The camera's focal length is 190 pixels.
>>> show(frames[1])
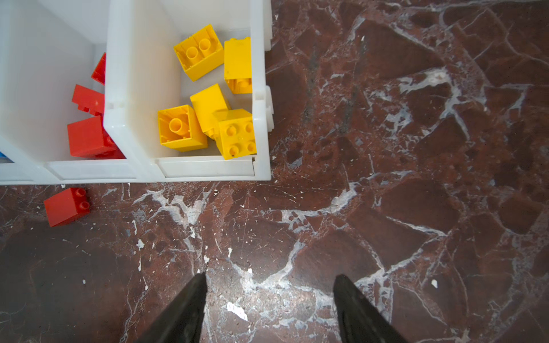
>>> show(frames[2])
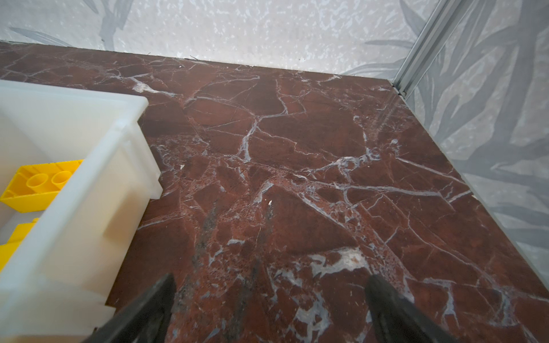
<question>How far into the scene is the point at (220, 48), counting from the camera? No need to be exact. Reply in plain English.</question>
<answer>The point at (220, 48) has a depth from the camera of 383 mm.</answer>
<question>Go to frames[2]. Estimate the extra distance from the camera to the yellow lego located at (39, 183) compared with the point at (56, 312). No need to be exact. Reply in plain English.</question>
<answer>The distance from the camera to the yellow lego located at (39, 183) exceeds that to the point at (56, 312) by 73 mm.</answer>
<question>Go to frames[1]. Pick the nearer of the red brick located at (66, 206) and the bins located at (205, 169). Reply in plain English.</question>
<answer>Between the red brick located at (66, 206) and the bins located at (205, 169), the one more in the foreground is the bins.</answer>
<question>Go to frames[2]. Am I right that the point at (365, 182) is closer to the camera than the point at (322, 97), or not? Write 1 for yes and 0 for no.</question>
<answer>1</answer>
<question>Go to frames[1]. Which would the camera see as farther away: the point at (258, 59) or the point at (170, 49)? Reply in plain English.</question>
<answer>Of the point at (258, 59) and the point at (170, 49), the one sitting further away is the point at (170, 49).</answer>
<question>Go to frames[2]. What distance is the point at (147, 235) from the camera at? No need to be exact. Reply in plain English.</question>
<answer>The camera sees the point at (147, 235) at a depth of 163 mm.</answer>
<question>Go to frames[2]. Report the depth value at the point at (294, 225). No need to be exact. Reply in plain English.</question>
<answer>In camera coordinates, the point at (294, 225) has a depth of 183 mm.</answer>
